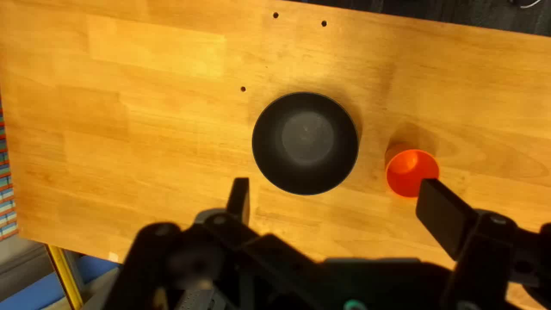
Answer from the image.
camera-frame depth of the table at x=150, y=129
63.0 cm
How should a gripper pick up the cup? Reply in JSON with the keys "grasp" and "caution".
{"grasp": "pinch the rim with one finger inside and one outside", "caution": "close gently so the cup does not tip or get squashed"}
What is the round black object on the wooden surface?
It is a black bowl.
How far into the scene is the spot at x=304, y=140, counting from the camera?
57.2 cm
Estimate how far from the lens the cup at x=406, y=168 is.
55.0 cm
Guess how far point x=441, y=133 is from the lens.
52.5 cm
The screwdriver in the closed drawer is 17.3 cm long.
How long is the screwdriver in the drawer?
The screwdriver in the drawer is 17.3 cm long.
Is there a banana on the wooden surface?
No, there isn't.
